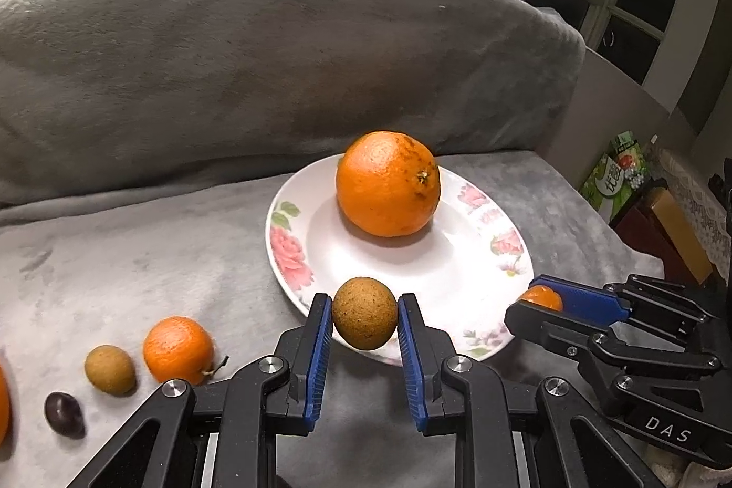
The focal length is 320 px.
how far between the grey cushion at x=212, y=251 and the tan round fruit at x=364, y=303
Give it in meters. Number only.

0.130

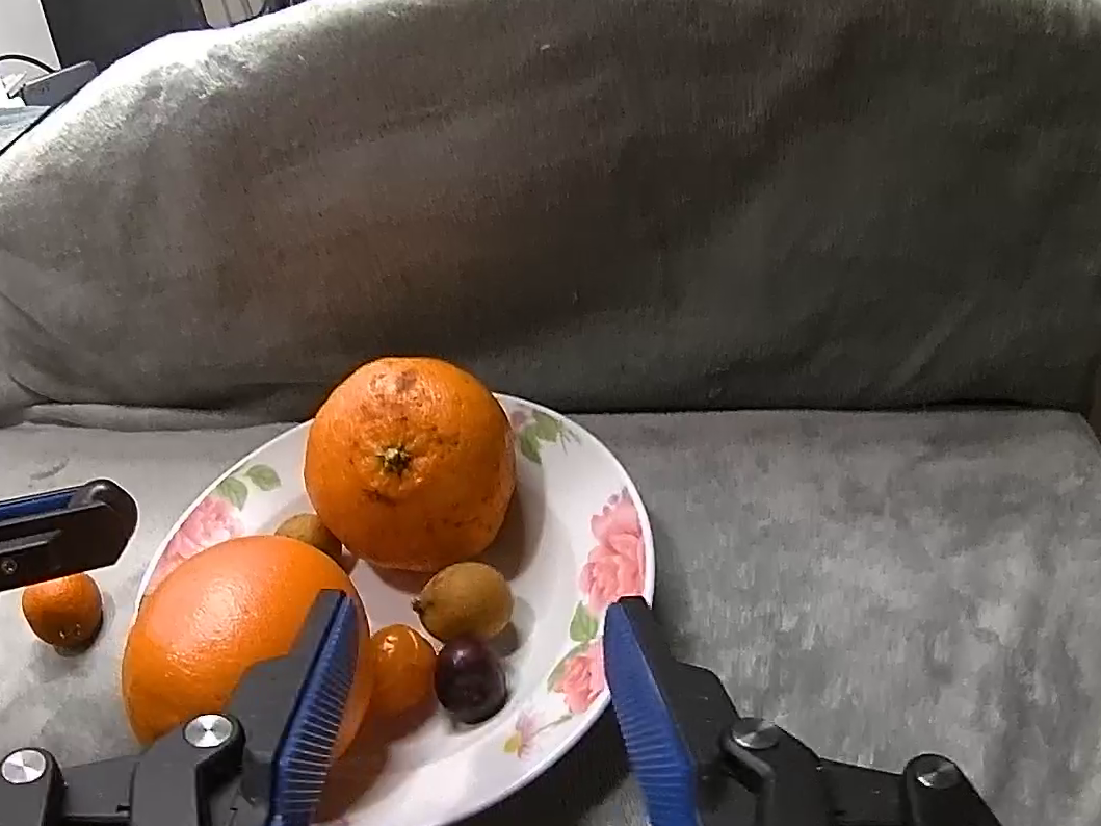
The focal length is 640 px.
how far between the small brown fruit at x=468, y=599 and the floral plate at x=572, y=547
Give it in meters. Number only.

0.040

